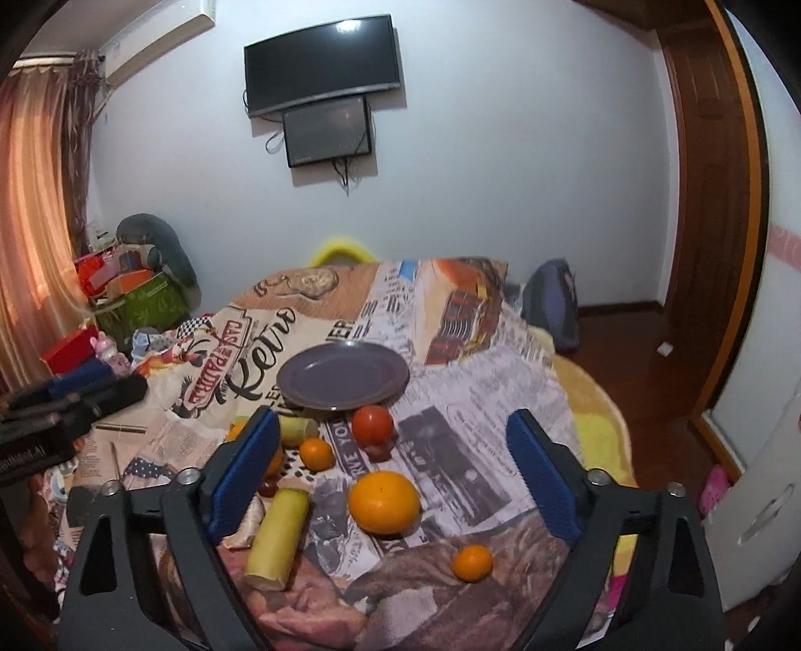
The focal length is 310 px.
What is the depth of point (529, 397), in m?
0.382
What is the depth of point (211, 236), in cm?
143.1
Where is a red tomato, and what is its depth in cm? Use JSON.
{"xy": [374, 425], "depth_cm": 32.9}
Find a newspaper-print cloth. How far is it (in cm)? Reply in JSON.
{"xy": [360, 591], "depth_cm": 17.9}
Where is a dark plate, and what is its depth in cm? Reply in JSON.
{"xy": [343, 376], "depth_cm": 46.4}
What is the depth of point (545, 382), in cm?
40.4
